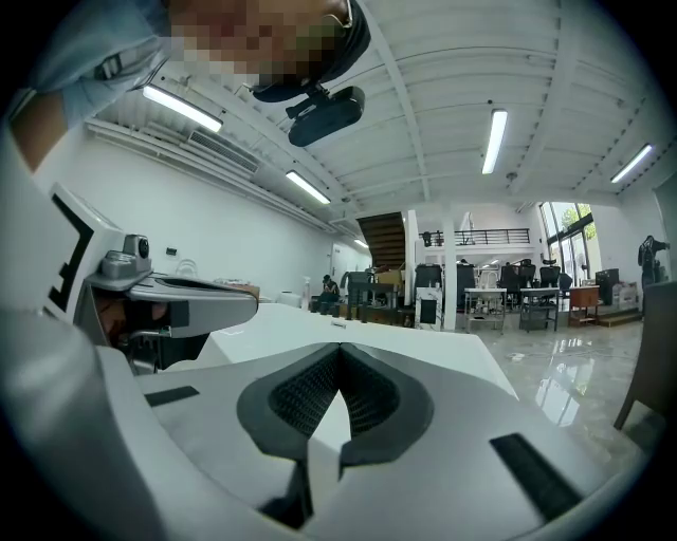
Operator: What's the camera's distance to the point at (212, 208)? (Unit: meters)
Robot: 2.533 meters
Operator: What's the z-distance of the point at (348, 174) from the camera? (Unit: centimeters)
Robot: 292.6 centimeters
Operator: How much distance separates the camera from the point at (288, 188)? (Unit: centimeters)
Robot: 339.5 centimeters
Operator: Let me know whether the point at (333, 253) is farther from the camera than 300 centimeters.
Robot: Yes
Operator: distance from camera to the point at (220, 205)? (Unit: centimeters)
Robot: 266.9 centimeters
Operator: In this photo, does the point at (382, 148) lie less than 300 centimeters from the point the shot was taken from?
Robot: Yes
